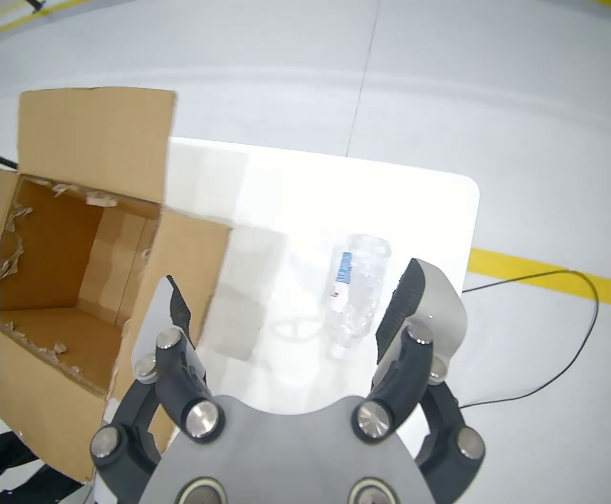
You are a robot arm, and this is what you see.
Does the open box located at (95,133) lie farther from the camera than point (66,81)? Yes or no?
No

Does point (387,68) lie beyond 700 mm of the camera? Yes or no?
Yes

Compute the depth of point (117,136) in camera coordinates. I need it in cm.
~25.7 cm

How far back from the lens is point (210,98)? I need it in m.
~1.208 m

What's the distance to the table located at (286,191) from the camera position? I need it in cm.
~40.8 cm

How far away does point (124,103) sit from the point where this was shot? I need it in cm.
~25.0 cm

